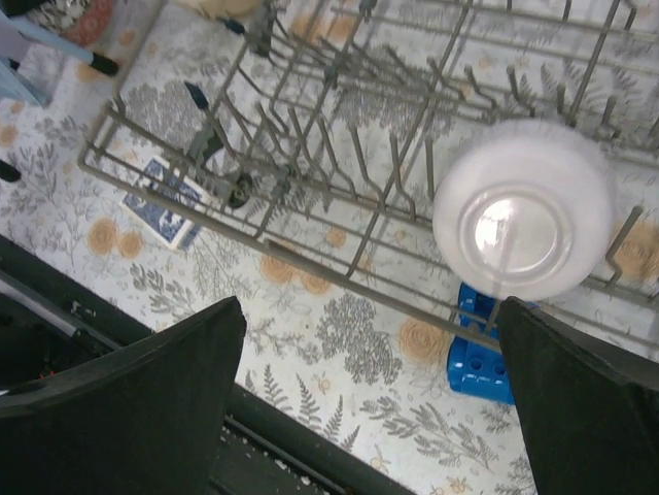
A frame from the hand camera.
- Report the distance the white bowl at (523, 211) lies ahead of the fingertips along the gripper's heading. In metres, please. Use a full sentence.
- To be level with the white bowl at (523, 211), the gripper must still advance 0.085 metres.
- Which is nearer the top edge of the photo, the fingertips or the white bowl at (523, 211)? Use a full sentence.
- The white bowl at (523, 211) is closer to the top edge than the fingertips.
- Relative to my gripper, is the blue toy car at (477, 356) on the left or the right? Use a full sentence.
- Horizontally, the blue toy car at (477, 356) is offset from the gripper to the right.
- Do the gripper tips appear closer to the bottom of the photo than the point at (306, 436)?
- No.
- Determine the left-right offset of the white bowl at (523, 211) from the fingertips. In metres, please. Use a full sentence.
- The left/right gap between the gripper fingers and the white bowl at (523, 211) measures 0.081 metres right.
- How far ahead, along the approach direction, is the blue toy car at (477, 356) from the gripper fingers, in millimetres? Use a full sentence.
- The approach depth from the fingertips to the blue toy car at (477, 356) is about 61 millimetres.
